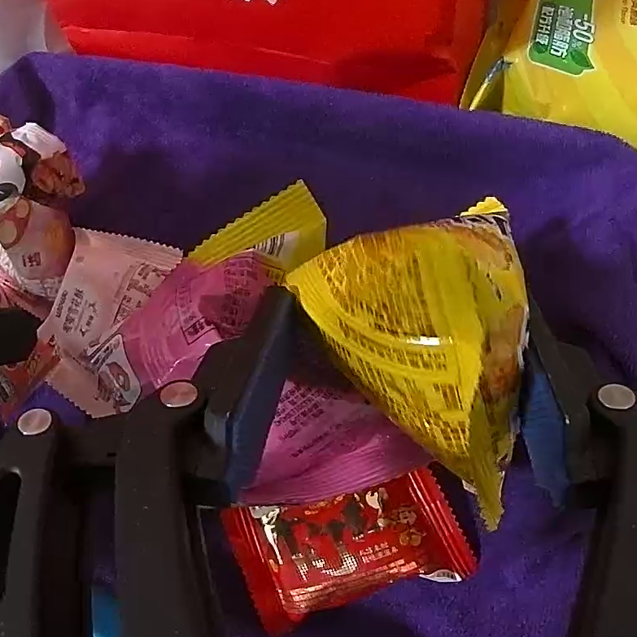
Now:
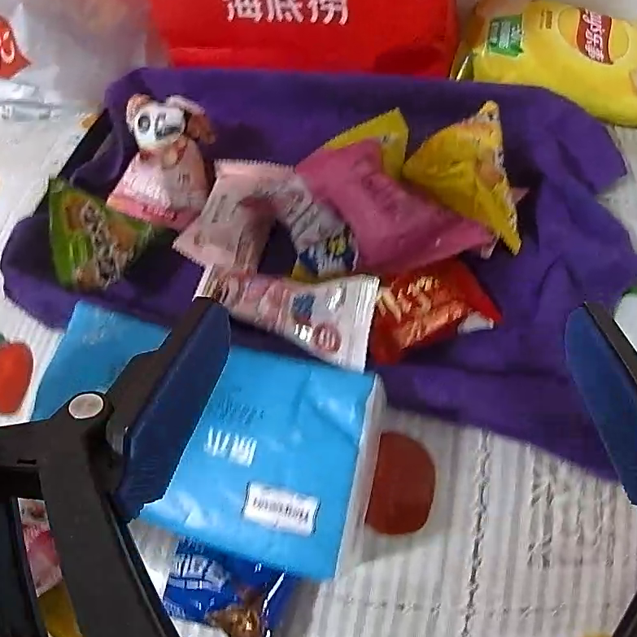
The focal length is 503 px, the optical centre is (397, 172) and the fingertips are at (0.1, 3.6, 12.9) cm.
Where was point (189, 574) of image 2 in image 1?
out of view
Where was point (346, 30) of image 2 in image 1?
[280, 14]
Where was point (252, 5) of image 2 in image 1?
out of view
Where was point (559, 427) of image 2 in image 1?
out of view
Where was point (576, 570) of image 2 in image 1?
out of view
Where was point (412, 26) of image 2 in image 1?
[390, 17]
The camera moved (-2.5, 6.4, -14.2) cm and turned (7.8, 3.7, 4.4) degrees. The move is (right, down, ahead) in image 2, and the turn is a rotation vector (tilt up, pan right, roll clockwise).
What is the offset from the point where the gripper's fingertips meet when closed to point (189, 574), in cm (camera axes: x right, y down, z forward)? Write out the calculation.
Same point in image 1: out of view, so can't triangulate
Estimated depth ≈ 15.3 cm
Right of the camera ≈ -9.2 cm
Down from the camera ≈ 17.7 cm
From the fingertips = (right, down, depth) - fingertips = (-9.2, 17.7, 15.3) - (0.1, 3.6, 12.9) = (-9.3, 14.1, 2.4) cm
Would closing now pinch that exact spot? no
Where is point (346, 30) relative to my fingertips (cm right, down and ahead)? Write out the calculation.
Same point in image 1: (280, 14)
Lens distortion: small
Without the rotation = (280, 14) rotated by (-7.8, -3.7, -4.4) degrees = (240, 95)
Shift in x = 240 - 346 = -106 px
Pixels from centre = 240 - 397 = -157 px
Depth = (focal length × move right - pixels from centre × move ahead) / shift = (503 × (-2.5) - (-157) × (-14.2)) / (-106) = (-1257.5 - 2229.4) / (-106) = -3486.9 / (-106) = 32.9 cm
Right of the camera ≈ -3.4 cm
Down from the camera ≈ -9.6 cm
From the fingertips = (right, down, depth) - fingertips = (-3.4, -9.6, 32.9) - (0.1, 3.6, 12.9) = (-3.5, -13.2, 20.0) cm
Would closing now pinch that exact spot? no
